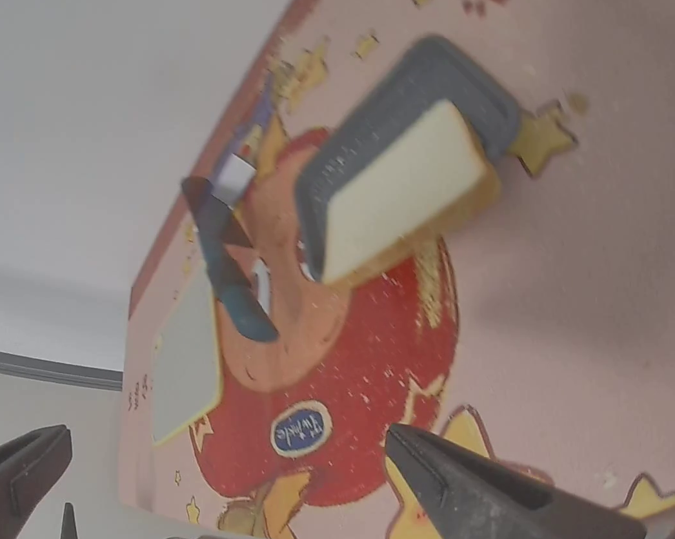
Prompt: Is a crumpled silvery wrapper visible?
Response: no

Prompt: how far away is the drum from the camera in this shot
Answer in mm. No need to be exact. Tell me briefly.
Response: I can't tell, because I don't see any drum.

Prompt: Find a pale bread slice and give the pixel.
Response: (401,195)

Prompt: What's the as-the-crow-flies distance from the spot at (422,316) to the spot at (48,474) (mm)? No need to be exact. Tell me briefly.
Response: Roughly 170 millimeters in a straight line.

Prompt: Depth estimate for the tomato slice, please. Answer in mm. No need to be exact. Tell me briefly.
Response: This photo doesn't show any tomato slice.

